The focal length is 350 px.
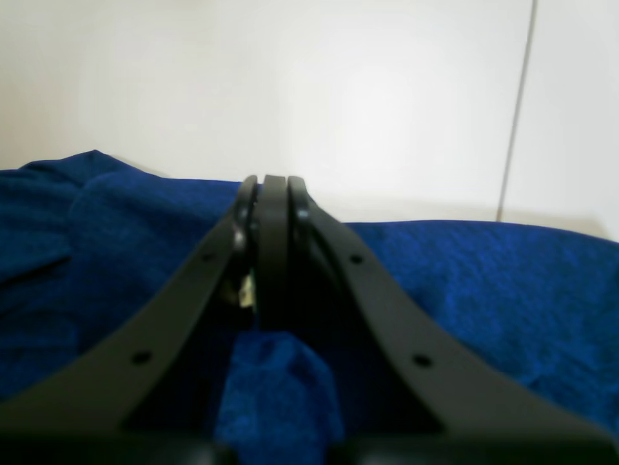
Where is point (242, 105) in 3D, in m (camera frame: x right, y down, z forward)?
(-0.031, -0.058, 0.158)

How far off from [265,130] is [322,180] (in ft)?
0.112

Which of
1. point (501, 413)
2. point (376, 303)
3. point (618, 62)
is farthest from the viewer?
point (618, 62)

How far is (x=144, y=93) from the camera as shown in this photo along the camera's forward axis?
16.1 cm

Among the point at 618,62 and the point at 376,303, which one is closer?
the point at 376,303

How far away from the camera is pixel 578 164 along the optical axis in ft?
0.491

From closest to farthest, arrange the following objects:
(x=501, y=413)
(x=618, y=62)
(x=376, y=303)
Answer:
(x=501, y=413) → (x=376, y=303) → (x=618, y=62)

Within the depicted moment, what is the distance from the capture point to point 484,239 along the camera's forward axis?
0.158 metres

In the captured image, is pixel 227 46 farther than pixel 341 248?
Yes

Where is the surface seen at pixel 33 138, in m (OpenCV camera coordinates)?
(-0.142, -0.048, 0.169)

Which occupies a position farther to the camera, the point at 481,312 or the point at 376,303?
the point at 481,312

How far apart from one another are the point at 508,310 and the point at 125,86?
0.201 meters

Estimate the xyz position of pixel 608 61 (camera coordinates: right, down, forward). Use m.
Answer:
(0.113, -0.065, 0.142)

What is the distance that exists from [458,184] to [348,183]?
4.6cm

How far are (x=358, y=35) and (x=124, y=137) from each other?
11.7 centimetres

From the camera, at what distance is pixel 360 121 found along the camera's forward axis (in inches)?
6.09

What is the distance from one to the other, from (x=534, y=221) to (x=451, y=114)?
0.057 m

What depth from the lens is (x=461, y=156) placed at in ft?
0.501

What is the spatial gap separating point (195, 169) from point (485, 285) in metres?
0.140

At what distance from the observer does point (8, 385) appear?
150 mm

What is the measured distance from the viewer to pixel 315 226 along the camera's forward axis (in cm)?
9.4

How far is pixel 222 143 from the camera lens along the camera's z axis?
162 millimetres

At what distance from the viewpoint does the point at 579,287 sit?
0.521 feet
